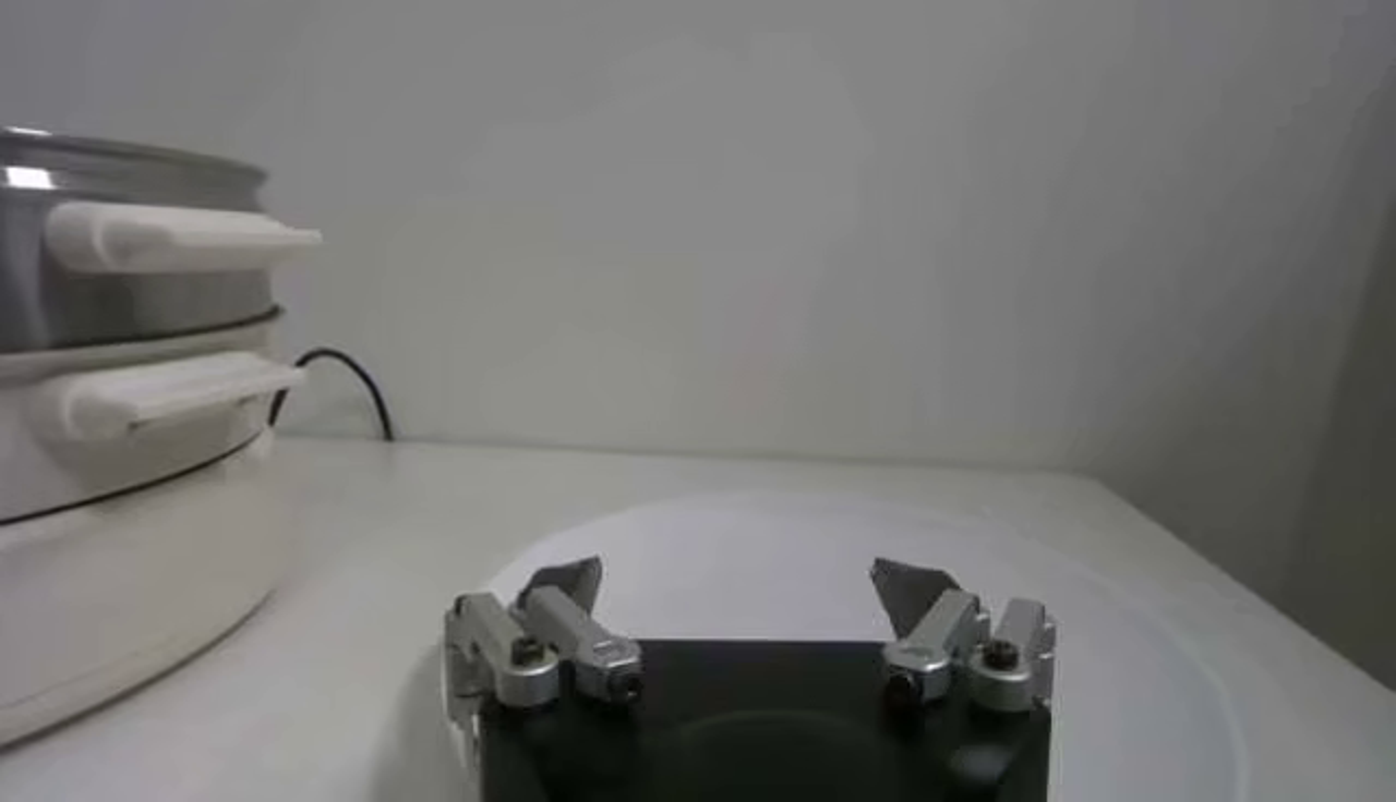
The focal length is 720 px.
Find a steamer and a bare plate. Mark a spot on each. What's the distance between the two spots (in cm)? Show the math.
Steamer: at (110, 240), depth ~ 24.9 cm
Bare plate: at (827, 535), depth ~ 44.4 cm
Offset in the image plane ~ 31.7 cm
Depth offset = 44.4 - 24.9 = 19.5 cm
Total distance = sqrt(offset in the image plane**2 + depth offset**2) = sqrt(31.7**2 + 19.5**2) = 37.2 cm
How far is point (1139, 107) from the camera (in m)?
0.562
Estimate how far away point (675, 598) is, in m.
0.389
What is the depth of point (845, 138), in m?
0.579
